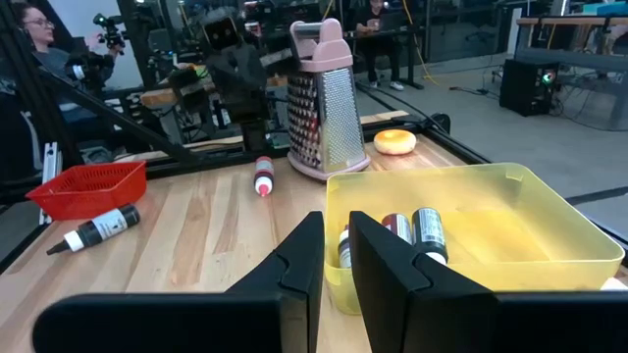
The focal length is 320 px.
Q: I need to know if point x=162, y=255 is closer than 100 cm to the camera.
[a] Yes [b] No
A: [a]
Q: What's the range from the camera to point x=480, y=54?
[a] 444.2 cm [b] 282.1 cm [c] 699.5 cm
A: [a]
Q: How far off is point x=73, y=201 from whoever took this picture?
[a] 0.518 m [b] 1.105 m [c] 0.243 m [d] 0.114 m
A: [a]
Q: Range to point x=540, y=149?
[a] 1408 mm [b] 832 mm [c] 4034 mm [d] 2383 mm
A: [d]
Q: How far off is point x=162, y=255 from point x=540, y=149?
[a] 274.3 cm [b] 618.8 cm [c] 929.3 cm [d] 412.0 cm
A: [a]
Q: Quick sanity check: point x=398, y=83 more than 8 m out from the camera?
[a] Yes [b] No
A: [b]
